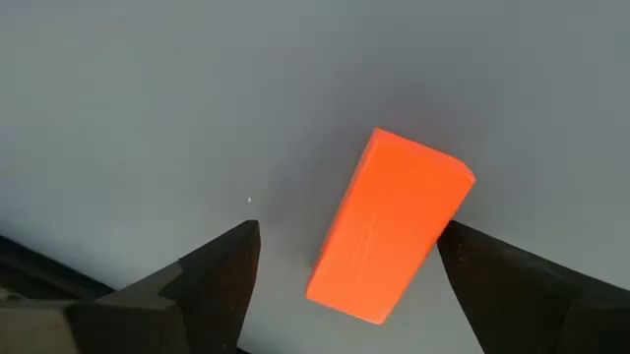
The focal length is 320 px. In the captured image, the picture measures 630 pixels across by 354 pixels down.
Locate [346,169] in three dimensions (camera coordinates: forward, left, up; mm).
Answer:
(126, -11, 4)

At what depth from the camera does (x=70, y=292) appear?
0.524 feet

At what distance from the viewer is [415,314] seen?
157 mm

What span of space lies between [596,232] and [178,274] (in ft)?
0.51

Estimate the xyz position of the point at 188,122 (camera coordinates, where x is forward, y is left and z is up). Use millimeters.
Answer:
(124, 51, 23)

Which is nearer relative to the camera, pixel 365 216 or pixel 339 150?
pixel 365 216

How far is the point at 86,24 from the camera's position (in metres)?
0.11

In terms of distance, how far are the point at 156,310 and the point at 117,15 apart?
0.349 ft

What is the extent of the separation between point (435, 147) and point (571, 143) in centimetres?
4.7

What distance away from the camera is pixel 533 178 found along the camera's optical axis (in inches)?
4.72

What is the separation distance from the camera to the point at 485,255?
0.258 feet

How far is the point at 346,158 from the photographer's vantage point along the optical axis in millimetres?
124

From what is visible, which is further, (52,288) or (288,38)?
(52,288)

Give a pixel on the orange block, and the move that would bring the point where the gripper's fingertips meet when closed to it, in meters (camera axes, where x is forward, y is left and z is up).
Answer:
[389, 226], offset (-0.007, -0.013, 0.004)

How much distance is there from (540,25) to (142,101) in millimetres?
141

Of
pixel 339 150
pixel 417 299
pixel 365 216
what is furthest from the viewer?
pixel 417 299

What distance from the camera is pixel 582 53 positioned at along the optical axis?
0.10 metres

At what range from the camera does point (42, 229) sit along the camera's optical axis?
157 mm
